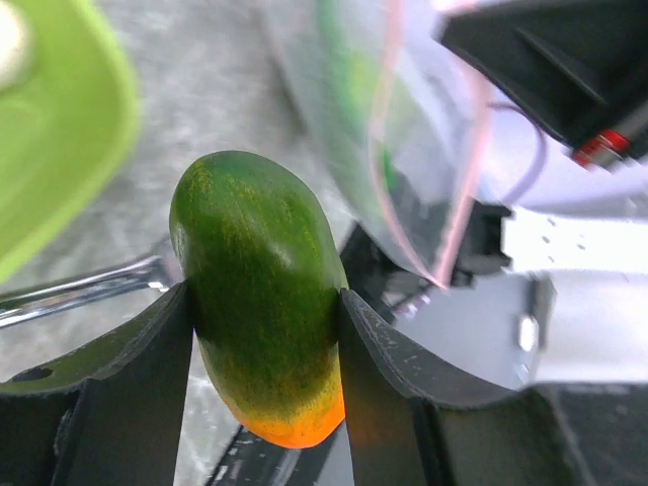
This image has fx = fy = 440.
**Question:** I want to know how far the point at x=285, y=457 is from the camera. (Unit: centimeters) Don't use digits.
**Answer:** Forty-two centimetres

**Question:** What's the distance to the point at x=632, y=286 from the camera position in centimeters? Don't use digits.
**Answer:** One hundred sixteen centimetres

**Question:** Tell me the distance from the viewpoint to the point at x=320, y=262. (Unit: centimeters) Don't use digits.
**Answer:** Thirteen centimetres

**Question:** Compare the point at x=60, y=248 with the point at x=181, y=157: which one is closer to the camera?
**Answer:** The point at x=60, y=248

